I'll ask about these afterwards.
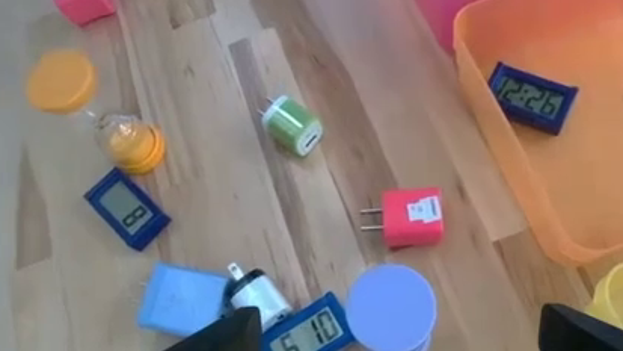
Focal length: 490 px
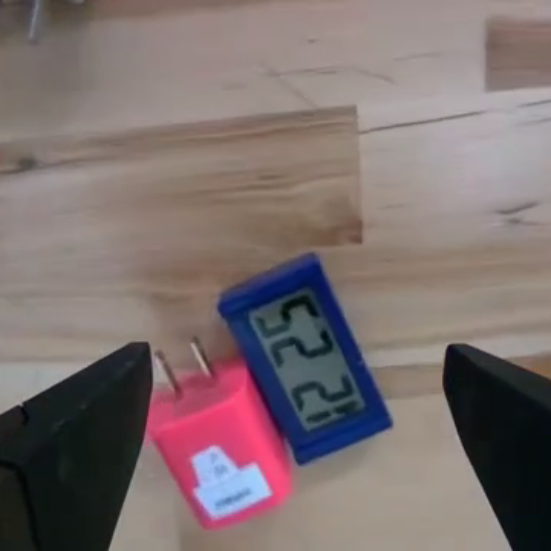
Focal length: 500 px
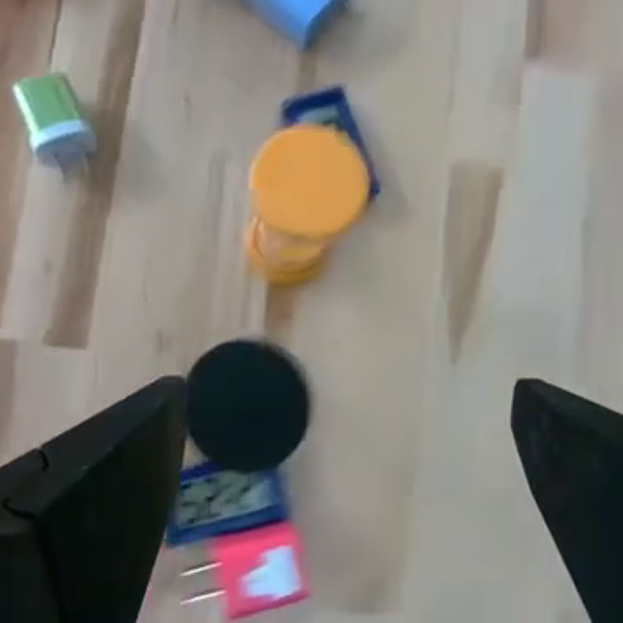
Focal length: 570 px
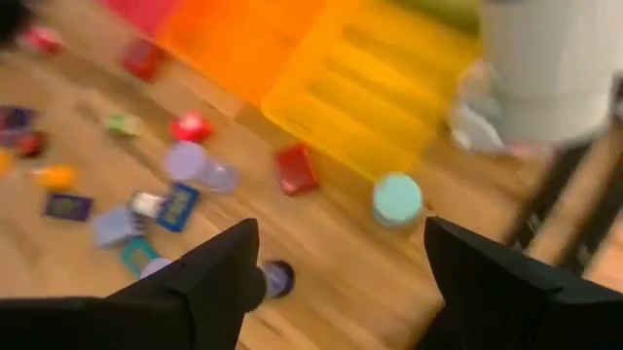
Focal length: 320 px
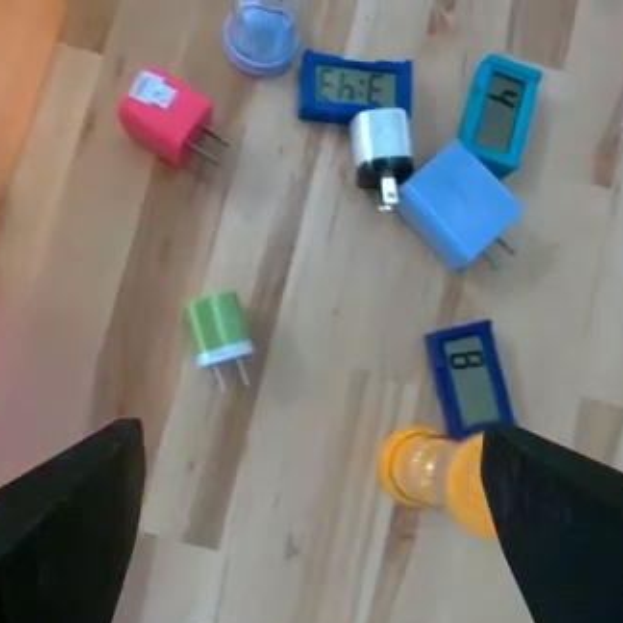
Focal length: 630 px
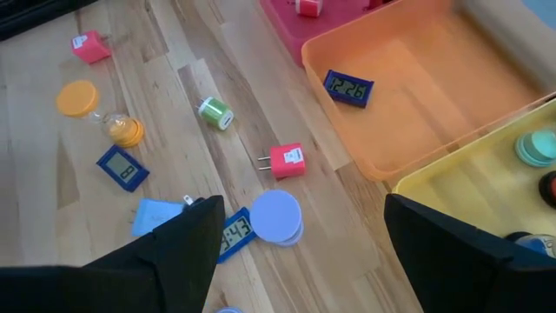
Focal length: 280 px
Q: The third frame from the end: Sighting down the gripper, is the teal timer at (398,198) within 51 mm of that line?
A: no
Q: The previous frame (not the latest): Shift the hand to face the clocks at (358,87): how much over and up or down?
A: 46 mm to the right and 76 mm up in the gripper's frame.
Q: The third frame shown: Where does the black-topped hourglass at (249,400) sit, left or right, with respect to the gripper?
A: The black-topped hourglass at (249,400)? left.
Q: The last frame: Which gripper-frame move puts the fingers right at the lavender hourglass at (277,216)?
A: Shift 15 mm to the left, 74 mm down and 108 mm forward.
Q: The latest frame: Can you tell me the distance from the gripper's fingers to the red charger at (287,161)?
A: Around 214 mm, I'd say.
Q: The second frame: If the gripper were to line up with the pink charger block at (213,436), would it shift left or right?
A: left
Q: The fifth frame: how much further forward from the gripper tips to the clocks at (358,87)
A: 283 mm ahead.
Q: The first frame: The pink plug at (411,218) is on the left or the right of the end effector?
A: Easy: right.
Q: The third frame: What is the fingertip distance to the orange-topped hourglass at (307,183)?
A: Approximately 121 mm.
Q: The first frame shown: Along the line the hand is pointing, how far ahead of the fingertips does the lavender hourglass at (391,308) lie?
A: 113 mm forward.
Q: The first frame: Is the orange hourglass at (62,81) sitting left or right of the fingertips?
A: It's left for the orange hourglass at (62,81).
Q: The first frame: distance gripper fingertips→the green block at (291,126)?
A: About 274 mm from the green block at (291,126).
